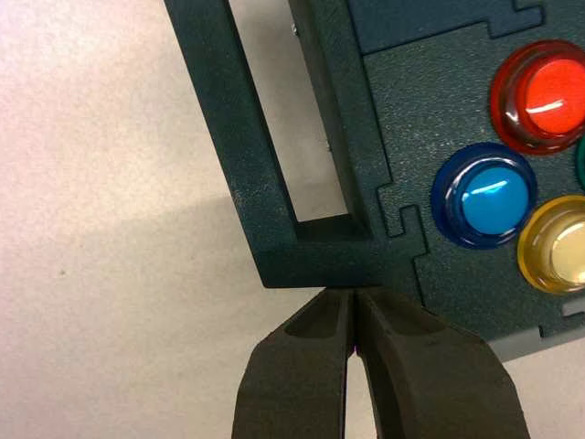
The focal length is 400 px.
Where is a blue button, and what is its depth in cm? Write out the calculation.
Location: (494, 198)
Opposite edges: (471, 225), (520, 176)
Apparent size = sqrt((520 - 471)^2 + (225 - 176)^2) = 69 px
True size: about 2.0 cm
Depth = focal length * true size / apparent size = 400 * 2.0 / 69 = 11.6 cm
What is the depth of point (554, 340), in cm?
13.4
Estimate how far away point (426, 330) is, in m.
0.090
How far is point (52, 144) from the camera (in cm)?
18.9
